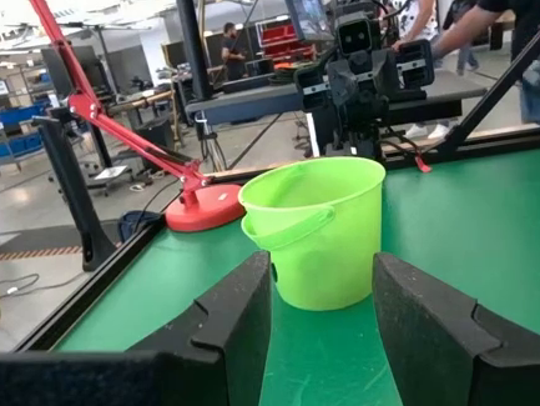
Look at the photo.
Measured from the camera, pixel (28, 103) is 5.10 metres away.
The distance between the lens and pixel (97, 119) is 0.68 metres.
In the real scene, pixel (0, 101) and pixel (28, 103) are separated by 0.29 metres, point to point.
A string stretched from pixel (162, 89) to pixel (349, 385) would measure 5.25 metres.
